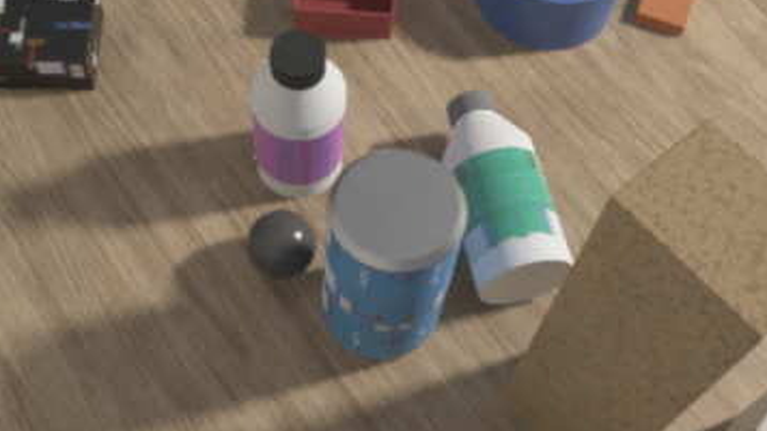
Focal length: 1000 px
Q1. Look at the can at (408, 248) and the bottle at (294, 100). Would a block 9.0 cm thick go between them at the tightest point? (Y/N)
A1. N.

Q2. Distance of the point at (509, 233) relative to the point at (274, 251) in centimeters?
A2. 12.8 cm.

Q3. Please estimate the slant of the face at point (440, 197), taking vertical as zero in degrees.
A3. 90 degrees.

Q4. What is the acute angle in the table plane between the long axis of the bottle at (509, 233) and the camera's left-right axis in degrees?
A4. 77 degrees.

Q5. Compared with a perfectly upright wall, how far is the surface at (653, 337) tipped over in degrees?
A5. 0 degrees.

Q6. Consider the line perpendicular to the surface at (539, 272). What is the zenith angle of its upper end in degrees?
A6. 90 degrees.

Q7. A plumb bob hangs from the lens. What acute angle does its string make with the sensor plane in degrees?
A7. 61 degrees.

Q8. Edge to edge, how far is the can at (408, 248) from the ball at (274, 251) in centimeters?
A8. 1.1 cm.

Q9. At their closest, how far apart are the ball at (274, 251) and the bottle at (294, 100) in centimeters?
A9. 2.2 cm.

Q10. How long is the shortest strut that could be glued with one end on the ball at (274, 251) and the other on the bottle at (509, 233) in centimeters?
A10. 8.1 cm.

